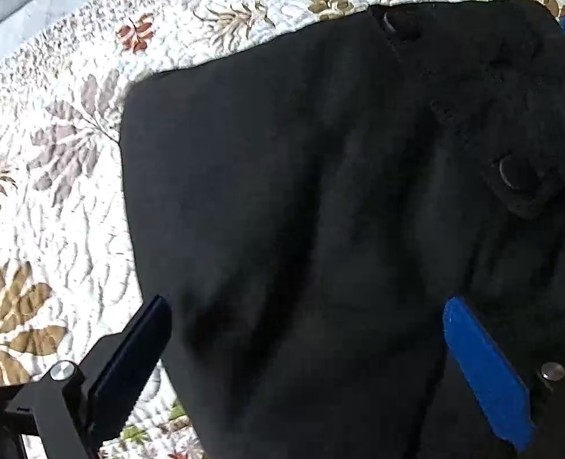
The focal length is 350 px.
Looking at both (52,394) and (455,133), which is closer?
(52,394)

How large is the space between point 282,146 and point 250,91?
0.032m

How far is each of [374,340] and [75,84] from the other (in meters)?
0.419

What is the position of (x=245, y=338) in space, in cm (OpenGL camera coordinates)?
(-1.3, -3.8, -12.0)

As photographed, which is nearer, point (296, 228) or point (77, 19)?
point (296, 228)

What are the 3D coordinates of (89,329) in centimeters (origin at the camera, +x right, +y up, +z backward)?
(-12.4, -6.5, -19.5)

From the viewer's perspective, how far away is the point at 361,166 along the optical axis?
0.126m

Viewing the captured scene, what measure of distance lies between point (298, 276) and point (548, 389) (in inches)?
3.48

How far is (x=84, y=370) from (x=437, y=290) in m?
0.114

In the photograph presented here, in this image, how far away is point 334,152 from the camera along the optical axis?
129 mm

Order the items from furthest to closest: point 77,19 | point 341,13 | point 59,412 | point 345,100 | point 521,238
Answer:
1. point 77,19
2. point 341,13
3. point 345,100
4. point 521,238
5. point 59,412

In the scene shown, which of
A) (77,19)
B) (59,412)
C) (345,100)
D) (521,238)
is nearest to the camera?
(59,412)

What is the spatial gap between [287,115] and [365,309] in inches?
3.15

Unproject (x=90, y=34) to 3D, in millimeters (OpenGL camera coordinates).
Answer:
(-285, 274, -399)

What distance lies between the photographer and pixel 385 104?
0.130m

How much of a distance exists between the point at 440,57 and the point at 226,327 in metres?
0.142

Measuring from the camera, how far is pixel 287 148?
0.131m

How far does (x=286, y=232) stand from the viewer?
0.126 meters

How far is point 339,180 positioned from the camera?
12.7 cm

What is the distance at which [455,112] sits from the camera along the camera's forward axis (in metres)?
0.126

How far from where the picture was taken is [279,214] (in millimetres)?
127

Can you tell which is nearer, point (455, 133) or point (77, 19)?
point (455, 133)

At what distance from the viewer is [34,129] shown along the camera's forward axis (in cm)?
32.2
